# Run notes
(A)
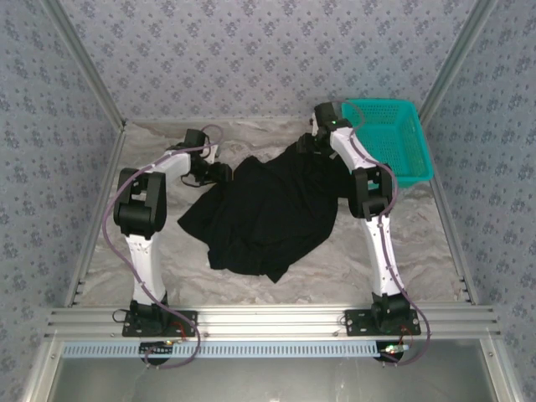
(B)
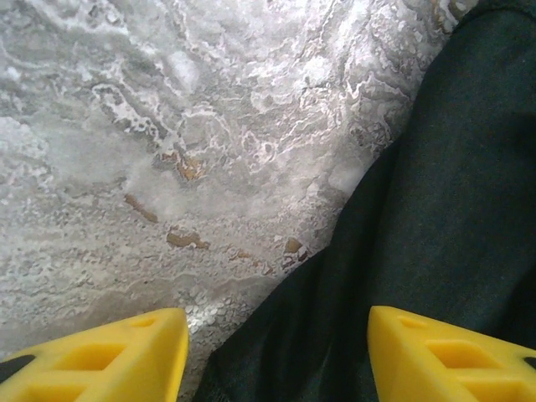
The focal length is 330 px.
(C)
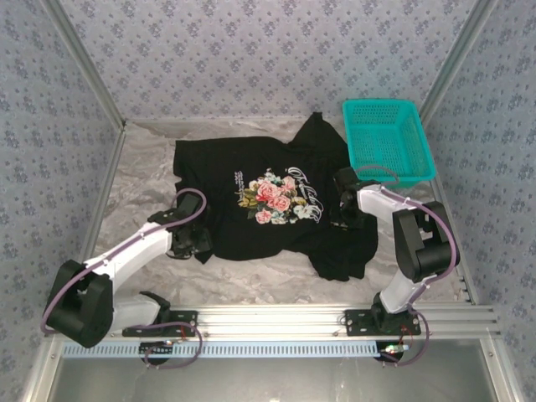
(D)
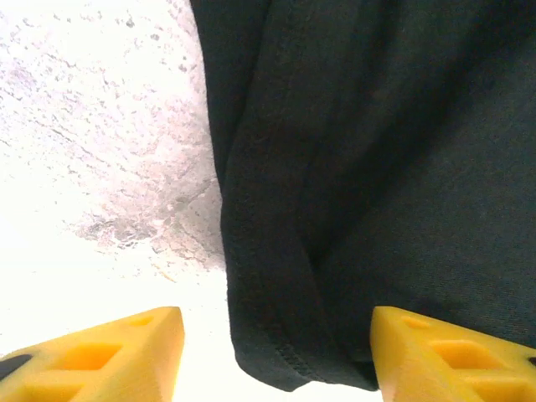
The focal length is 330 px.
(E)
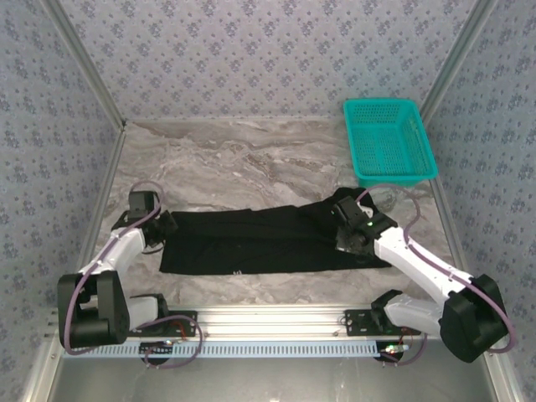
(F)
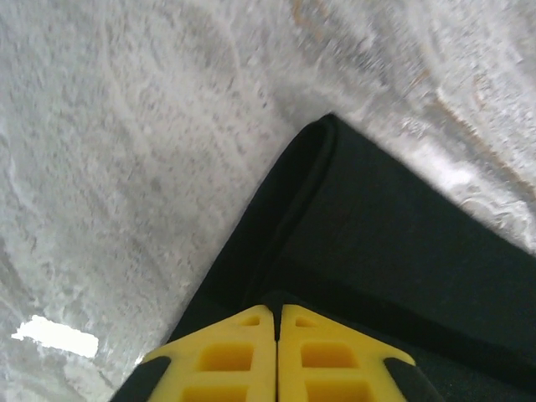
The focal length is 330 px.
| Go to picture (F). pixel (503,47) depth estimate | 6 in |
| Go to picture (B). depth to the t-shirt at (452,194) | 4 in |
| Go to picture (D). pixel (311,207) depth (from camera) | 5 in |
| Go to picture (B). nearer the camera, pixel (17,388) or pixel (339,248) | pixel (17,388) |
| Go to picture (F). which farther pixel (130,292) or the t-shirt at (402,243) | the t-shirt at (402,243) |
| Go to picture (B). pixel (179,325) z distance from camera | 3 in |
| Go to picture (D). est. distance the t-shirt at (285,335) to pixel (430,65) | 4 in |
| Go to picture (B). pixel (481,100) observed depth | 4 in |
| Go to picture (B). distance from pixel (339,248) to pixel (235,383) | 2 in |
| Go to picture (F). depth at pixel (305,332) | 3 in |
